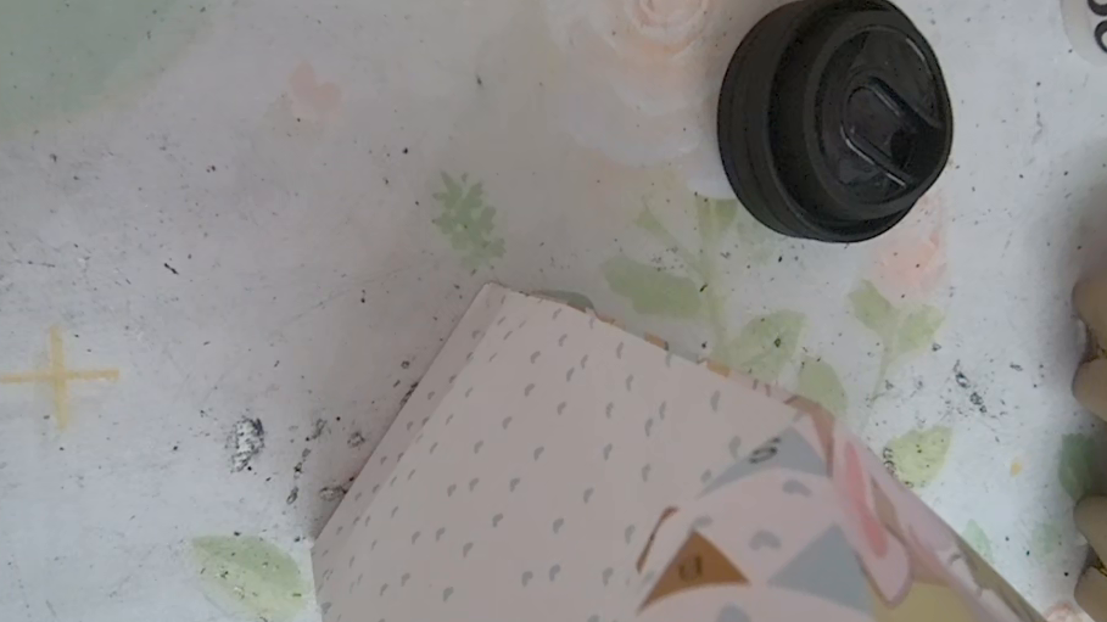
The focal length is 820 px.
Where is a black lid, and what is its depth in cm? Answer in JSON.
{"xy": [832, 124], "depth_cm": 30.2}
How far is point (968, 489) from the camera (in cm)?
40.4
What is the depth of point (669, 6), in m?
0.313
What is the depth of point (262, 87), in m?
0.269
